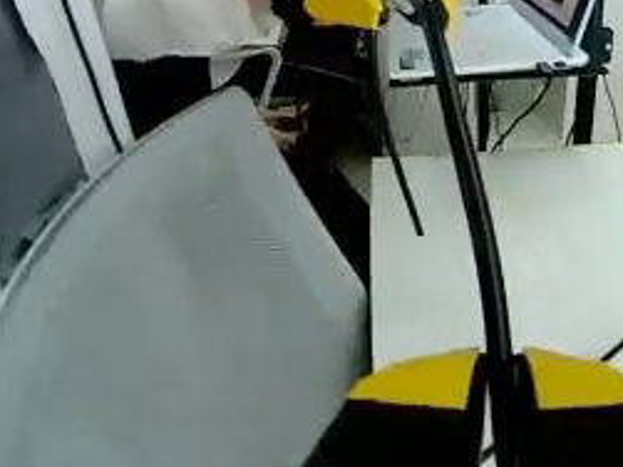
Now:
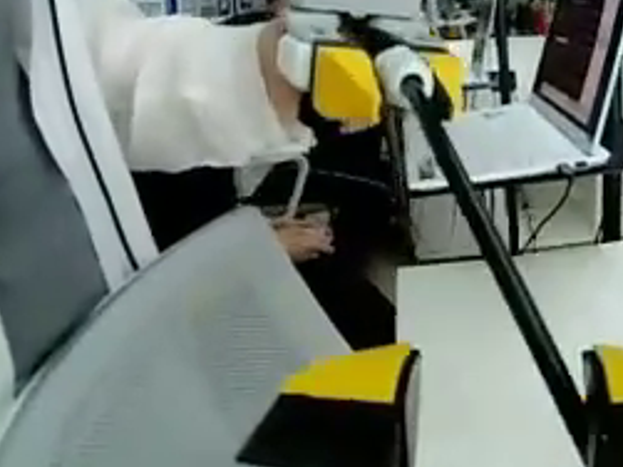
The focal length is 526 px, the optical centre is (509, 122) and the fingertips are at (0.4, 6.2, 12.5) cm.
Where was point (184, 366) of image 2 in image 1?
[167, 253]
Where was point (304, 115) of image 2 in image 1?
[278, 8]
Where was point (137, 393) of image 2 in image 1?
[121, 278]
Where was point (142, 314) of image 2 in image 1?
[126, 200]
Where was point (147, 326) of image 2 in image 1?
[131, 213]
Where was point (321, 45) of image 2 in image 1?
out of view
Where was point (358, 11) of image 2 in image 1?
out of view
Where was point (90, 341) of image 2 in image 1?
[74, 228]
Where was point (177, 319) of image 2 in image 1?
[160, 203]
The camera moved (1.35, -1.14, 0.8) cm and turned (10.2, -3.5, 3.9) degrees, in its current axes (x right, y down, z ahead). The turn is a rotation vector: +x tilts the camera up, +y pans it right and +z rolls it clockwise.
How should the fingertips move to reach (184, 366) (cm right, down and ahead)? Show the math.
Match in image 1: (167, 253)
Lens distortion: too large to triangulate
Depth by eye: about 25.5 cm
Right of the camera: about -20.1 cm
Down from the camera: about 15.2 cm
From the fingertips = (right, down, depth) - fingertips = (-20.1, 15.2, 25.5) - (0.4, 6.2, 12.5) = (-20.5, 9.0, 13.0) cm
Between the fingers? no
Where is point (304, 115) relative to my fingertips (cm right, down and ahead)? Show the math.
Match in image 1: (278, 8)
Lens distortion: too large to triangulate
Depth by eye: about 33.4 cm
Right of the camera: about -13.8 cm
Down from the camera: about -0.4 cm
From the fingertips = (right, down, depth) - fingertips = (-13.8, -0.4, 33.4) - (0.4, 6.2, 12.5) = (-14.2, -6.6, 20.9) cm
Between the fingers? no
